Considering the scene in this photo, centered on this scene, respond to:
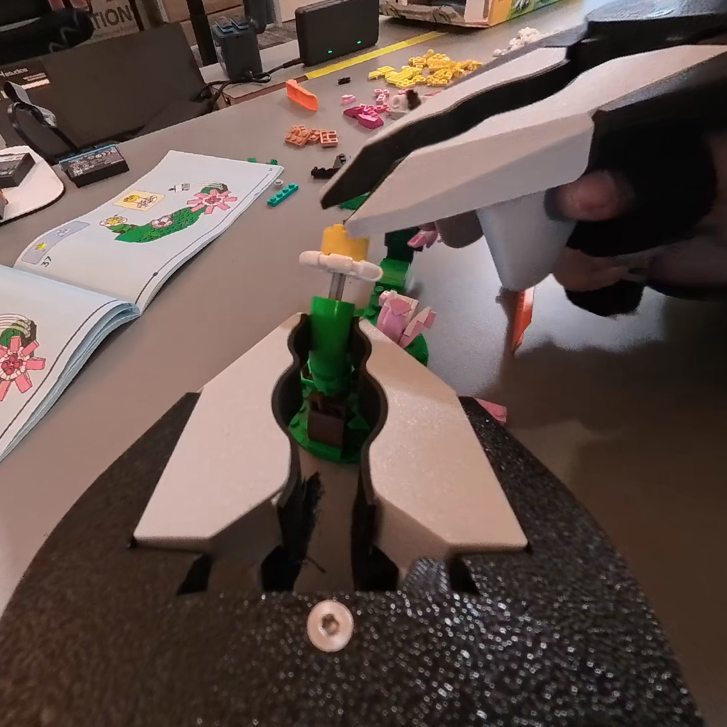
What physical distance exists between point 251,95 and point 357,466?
506 mm

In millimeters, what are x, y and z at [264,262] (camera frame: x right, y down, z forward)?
(-70, -71, 262)

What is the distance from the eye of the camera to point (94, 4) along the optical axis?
8.626 feet

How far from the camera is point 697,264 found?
167mm

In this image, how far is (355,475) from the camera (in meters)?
0.169

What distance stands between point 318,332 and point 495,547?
0.282 feet

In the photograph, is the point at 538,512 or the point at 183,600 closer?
the point at 183,600

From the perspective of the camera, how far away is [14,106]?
1.099ft

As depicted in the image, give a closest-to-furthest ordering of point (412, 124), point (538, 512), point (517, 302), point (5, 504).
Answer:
point (538, 512) < point (412, 124) < point (5, 504) < point (517, 302)

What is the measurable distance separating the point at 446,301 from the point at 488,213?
0.118 metres

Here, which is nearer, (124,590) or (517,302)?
(124,590)

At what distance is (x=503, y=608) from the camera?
0.054m

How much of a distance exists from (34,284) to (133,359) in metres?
0.095

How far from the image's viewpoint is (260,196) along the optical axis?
316mm

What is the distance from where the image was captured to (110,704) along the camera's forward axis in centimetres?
4.1

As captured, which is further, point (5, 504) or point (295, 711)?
point (5, 504)

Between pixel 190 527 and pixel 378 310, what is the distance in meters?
0.156

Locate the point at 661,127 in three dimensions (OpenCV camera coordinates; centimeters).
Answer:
(7.2, -5.8, 10.1)

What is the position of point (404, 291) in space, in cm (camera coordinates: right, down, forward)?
(2.3, -4.3, 22.9)

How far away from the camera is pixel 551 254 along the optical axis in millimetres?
139

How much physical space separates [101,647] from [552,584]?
63mm

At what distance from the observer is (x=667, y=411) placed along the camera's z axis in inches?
7.46

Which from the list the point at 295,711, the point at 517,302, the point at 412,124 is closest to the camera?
the point at 295,711
